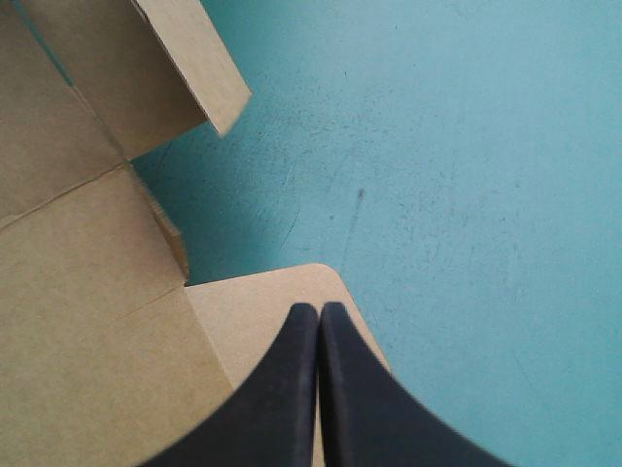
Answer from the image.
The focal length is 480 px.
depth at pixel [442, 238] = 435 mm
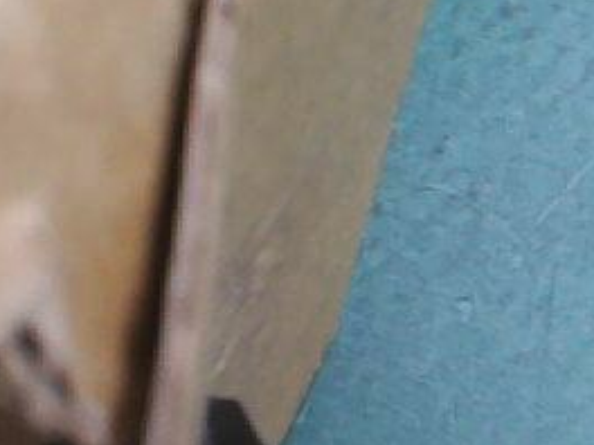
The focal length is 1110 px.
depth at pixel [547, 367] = 249 mm
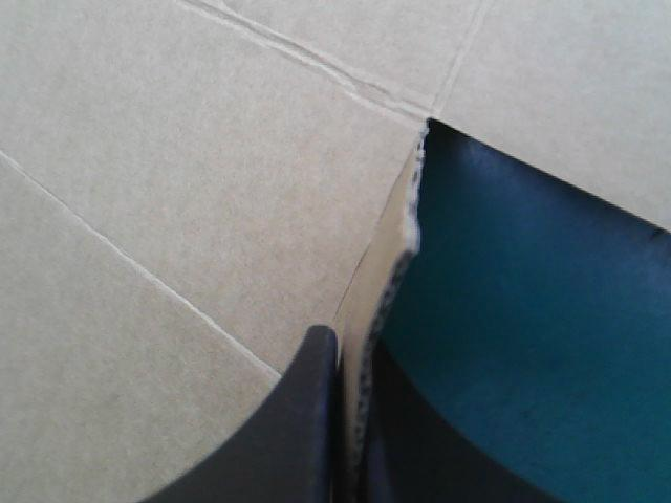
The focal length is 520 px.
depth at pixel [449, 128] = 163 mm
